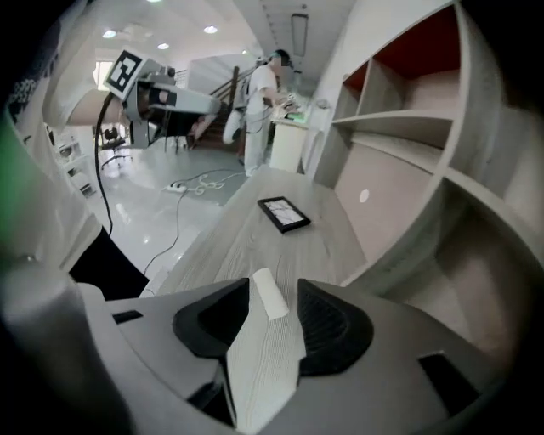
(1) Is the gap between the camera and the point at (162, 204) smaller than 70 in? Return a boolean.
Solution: True
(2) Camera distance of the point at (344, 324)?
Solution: Approximately 1.7 in
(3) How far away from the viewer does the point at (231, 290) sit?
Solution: Approximately 2.9 in
